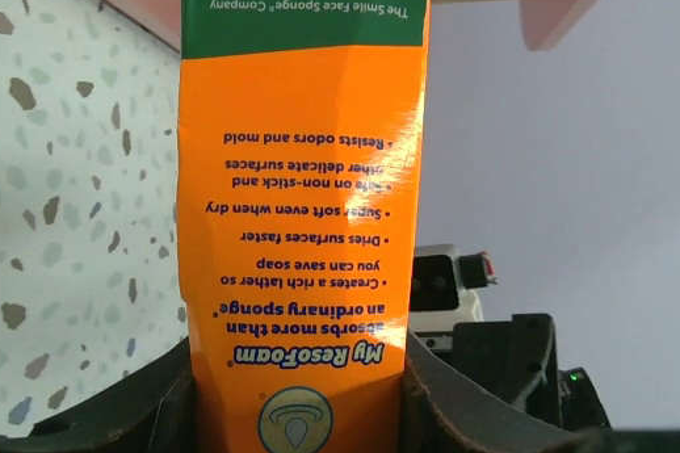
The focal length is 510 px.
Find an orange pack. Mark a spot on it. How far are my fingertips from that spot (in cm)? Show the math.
Where the fingertips would meet: pixel (306, 322), depth ≈ 14.8 cm
Orange pack: pixel (305, 63), depth ≈ 8.9 cm
Ahead = object depth − fingertip depth = 8.9 − 14.8 = -5.9 cm
Right of the fingertips ≈ 0.3 cm
Down from the fingertips ≈ -5.5 cm
Total distance = √(ahead² + right² + down²) = √((-5.9)² + 0.3² + (-5.5)²) = 8.1 cm
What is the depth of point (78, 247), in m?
0.346
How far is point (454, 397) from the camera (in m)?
0.085
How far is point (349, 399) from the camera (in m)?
0.096
